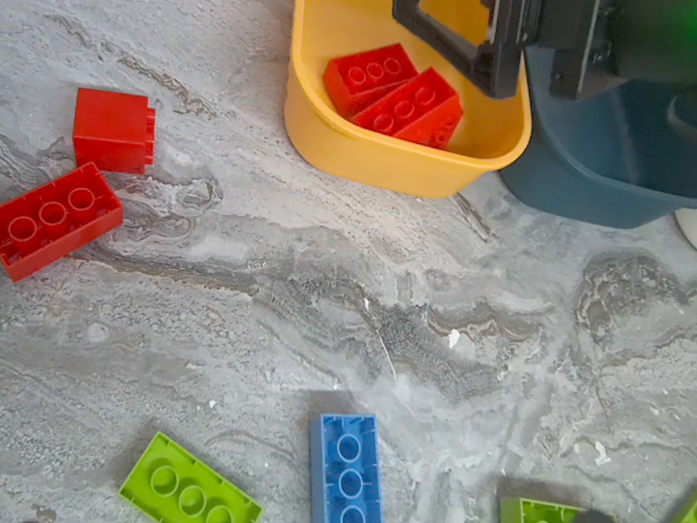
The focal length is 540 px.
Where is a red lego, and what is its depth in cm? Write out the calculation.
Position in the image: (60, 216)
Edges: (36, 189), (70, 252)
Size in pixels = sqrt((70 - 36)**2 + (252 - 189)**2) = 72 px
True size ~ 3.7 cm
Distance = focal length * true size / size in pixels = 540 * 3.7 / 72 = 27.8 cm
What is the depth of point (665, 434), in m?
0.368
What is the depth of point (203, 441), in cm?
28.1
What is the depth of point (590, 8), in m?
0.196
